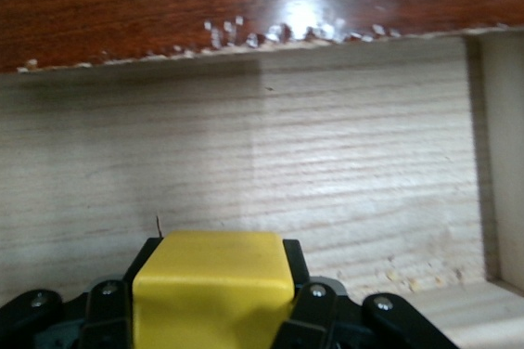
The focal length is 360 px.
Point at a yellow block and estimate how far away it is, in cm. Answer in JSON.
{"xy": [212, 290], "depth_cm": 10.6}
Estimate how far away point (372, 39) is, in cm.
11.3
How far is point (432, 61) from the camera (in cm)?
20.2
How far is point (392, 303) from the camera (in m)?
0.105
